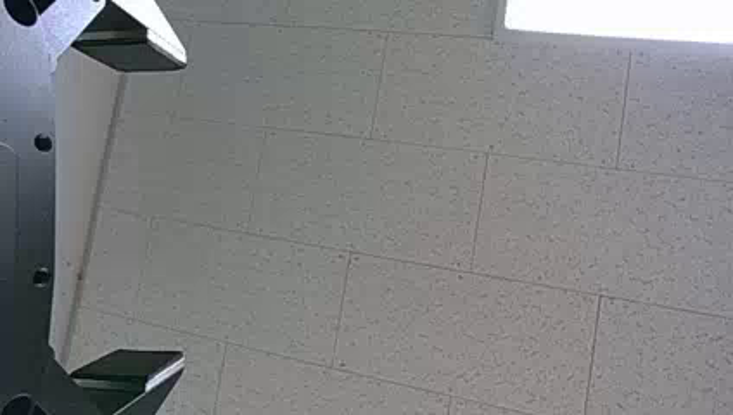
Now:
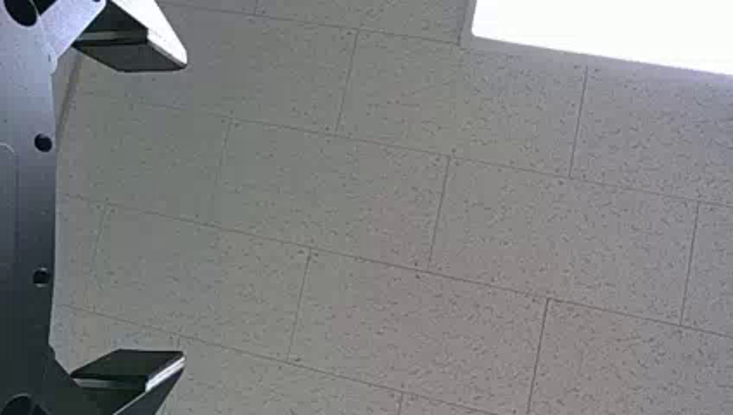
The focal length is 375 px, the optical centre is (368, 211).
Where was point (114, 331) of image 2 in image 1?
[164, 340]
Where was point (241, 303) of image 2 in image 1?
[284, 309]
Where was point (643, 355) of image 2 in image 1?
[712, 354]
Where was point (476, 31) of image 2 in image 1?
[509, 24]
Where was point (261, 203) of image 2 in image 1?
[300, 209]
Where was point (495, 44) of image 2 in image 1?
[530, 35]
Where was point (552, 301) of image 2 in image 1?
[605, 299]
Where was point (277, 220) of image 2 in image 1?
[316, 226]
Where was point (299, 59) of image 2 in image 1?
[331, 65]
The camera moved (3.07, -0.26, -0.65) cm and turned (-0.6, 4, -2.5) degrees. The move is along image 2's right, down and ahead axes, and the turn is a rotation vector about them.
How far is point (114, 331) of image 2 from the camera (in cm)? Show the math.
Match in image 1: (164, 340)
Lens distortion: small
Corrected for the turn = (164, 340) rotated by (0.6, -4, 2.5) degrees = (124, 331)
Parallax in x = 124 − 114 = 10 px
Pixels from centre = 124 − 368 = -244 px
Depth = (focal length × move right − pixels from centre × move ahead) ÷ parallax = (375 × 3.07 − (-244) × (-0.65)) ÷ 10 = (1151.25 − 158.6) ÷ 10 = 992.65 ÷ 10 = 99.3 cm
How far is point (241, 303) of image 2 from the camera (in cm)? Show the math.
Match in image 1: (284, 309)
Lens distortion: small
Corrected for the turn = (284, 309) rotated by (0.6, -4, 2.5) degrees = (252, 302)
Parallax in x = 252 − 241 = 11 px
Pixels from centre = 252 − 368 = -116 px
Depth = (focal length × move right − pixels from centre × move ahead) ÷ parallax = (375 × 3.07 − (-116) × (-0.65)) ÷ 11 = (1151.25 − 75.4) ÷ 11 = 1075.85 ÷ 11 = 97.8 cm
